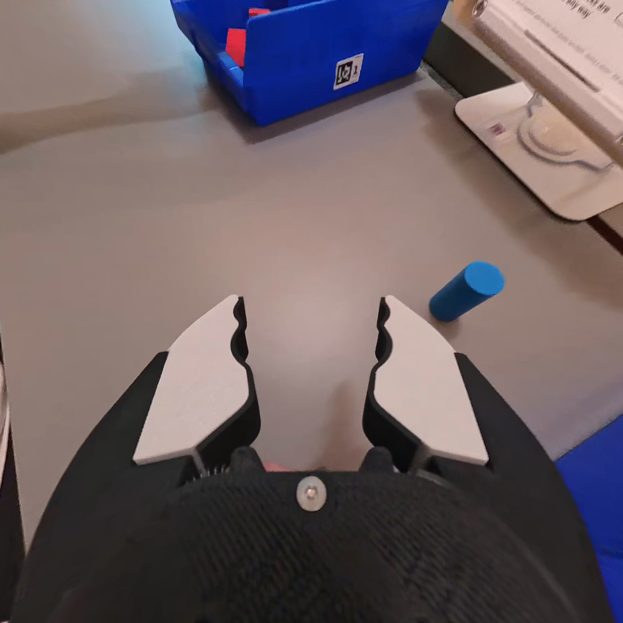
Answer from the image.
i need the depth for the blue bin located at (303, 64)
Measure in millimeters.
290mm

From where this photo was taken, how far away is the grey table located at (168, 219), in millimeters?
275mm

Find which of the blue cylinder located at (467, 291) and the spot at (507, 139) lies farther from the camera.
the spot at (507, 139)

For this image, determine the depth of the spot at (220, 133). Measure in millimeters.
325mm

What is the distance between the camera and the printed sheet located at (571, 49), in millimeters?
217mm

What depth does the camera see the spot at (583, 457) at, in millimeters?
189mm

